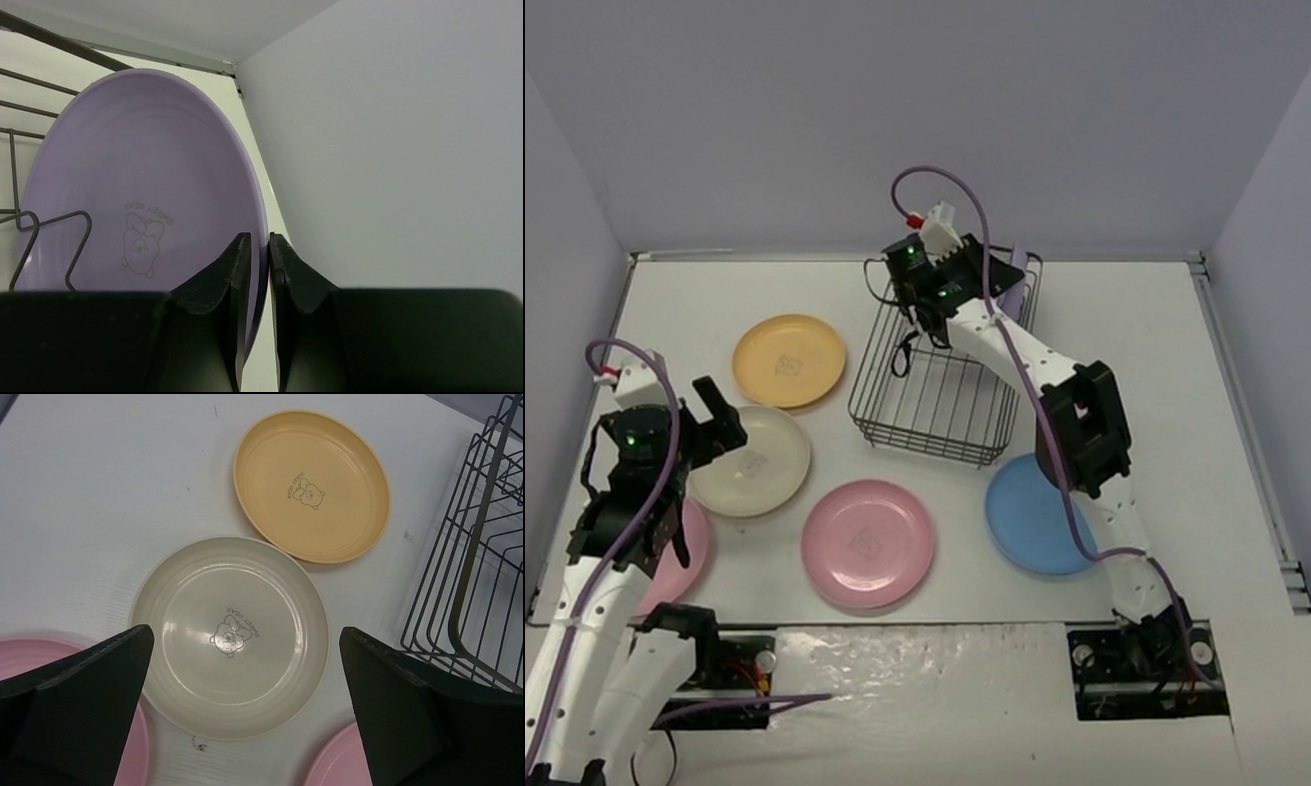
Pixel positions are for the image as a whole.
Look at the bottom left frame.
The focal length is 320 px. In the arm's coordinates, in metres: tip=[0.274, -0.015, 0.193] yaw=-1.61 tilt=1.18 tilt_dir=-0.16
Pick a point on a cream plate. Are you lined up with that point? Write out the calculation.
Cream plate: at (229, 635)
Going straight down, the gripper lands at: (203, 659)
Gap right in the image ≈ 0.024 m
Gap up in the image ≈ 0.025 m
Image right, in the arm's axes = (cos(yaw), sin(yaw)) = (cos(-1.61), sin(-1.61)) = (-0.039, -0.999)
Image up, in the arm's axes = (-sin(yaw), cos(yaw)) = (0.999, -0.039)
Move = gap right × image right + gap up × image up = 0.024 × (-0.039, -0.999) + 0.025 × (0.999, -0.039) = (0.024, -0.025) m
New position = tip + move = (0.274, -0.015) + (0.024, -0.025) = (0.298, -0.040) m
Length of the move = √(0.024² + (-0.025)²) = 0.035 m
Lined up (within 0.02 m)? 0.035 ≥ 0.02, so no
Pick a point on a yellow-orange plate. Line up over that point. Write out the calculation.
Yellow-orange plate: at (311, 486)
Going straight down, the gripper lands at: (203, 659)
Gap right in the image ≈ 0.120 m
Gap up in the image ≈ 0.214 m
Image right, in the arm's axes = (cos(yaw), sin(yaw)) = (cos(-1.61), sin(-1.61)) = (-0.039, -0.999)
Image up, in the arm's axes = (-sin(yaw), cos(yaw)) = (0.999, -0.039)
Move = gap right × image right + gap up × image up = 0.120 × (-0.039, -0.999) + 0.214 × (0.999, -0.039) = (0.209, -0.128) m
New position = tip + move = (0.274, -0.015) + (0.209, -0.128) = (0.483, -0.143) m
Length of the move = √(0.209² + (-0.128)²) = 0.245 m
Lined up already (within 0.02 m)? 0.245 ≥ 0.02, so no
